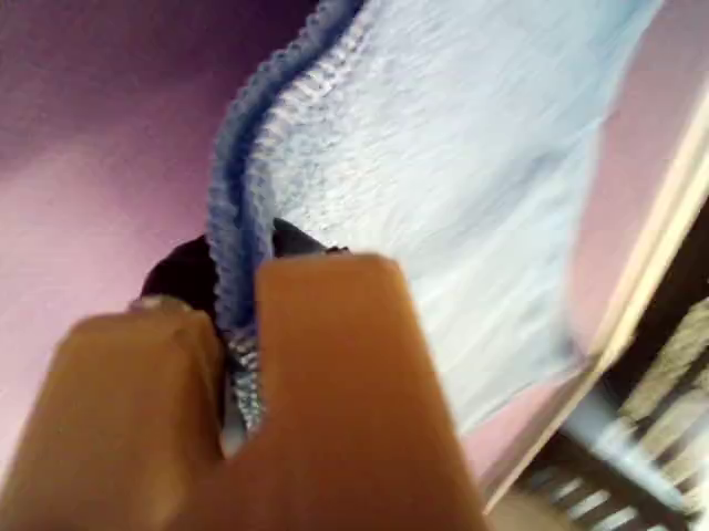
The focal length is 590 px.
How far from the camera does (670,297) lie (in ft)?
1.94

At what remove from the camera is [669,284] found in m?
0.58

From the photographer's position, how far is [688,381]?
668 millimetres

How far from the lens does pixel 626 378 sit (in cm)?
75.8

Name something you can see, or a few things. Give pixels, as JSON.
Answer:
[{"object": "cloth", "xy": [466, 188]}]

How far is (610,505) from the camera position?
938 millimetres

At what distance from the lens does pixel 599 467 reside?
0.94 m

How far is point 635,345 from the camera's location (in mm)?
694

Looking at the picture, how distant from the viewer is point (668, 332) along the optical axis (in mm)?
633
